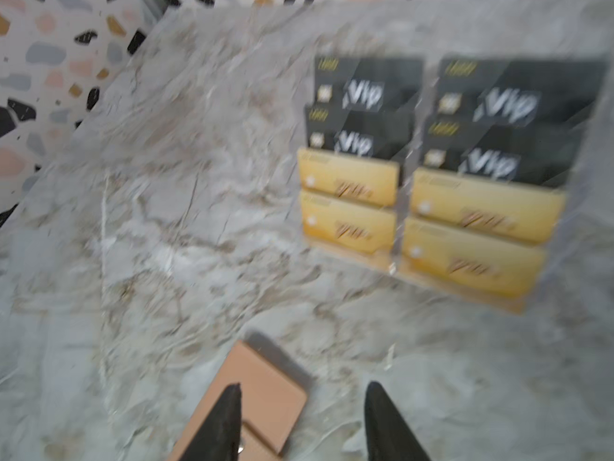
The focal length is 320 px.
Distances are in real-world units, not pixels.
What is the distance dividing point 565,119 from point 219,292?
0.962ft

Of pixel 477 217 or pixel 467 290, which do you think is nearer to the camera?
pixel 477 217

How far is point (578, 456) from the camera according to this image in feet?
0.62

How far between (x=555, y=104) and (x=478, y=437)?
0.19m

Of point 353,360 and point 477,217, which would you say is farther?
point 353,360

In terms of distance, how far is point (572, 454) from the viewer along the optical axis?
18.9 centimetres

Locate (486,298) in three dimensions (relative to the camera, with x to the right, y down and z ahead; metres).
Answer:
(0.129, 0.045, 0.230)

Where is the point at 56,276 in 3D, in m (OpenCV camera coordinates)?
(-0.324, 0.055, 0.405)

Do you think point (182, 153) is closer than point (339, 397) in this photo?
No

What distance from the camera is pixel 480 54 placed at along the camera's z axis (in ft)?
1.07

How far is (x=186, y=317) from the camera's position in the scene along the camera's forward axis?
31.4cm

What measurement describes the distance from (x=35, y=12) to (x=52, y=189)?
28.5cm

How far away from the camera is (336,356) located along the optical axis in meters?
0.25

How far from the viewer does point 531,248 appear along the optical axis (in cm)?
19.5

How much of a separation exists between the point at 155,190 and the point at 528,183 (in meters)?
0.40

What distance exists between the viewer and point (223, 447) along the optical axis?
0.08 meters

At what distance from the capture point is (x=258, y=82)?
16.91 inches

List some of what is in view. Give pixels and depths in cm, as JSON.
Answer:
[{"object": "credit cards", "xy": [347, 180], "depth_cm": 25.2}]
